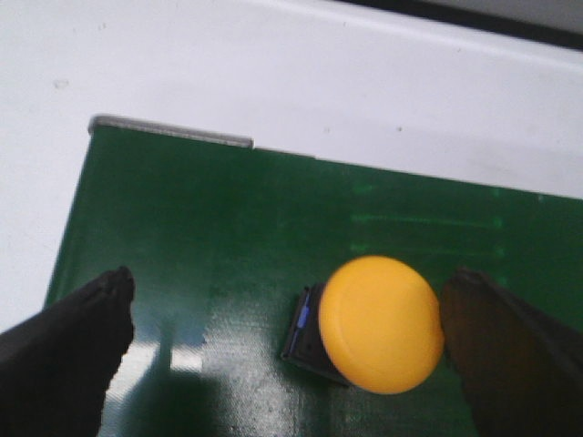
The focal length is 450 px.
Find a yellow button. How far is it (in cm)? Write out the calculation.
Position in the image: (382, 322)
Endpoints: (381, 256), (381, 393)
Apparent span = 393 - 256 = 137 px
Actual span ~ 3.6 cm
Distance = focal length * actual span / apparent span = 450 * 3.6 / 137 = 11.8 cm
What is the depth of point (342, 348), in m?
0.12
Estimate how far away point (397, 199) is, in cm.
22.9
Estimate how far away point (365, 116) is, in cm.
32.9
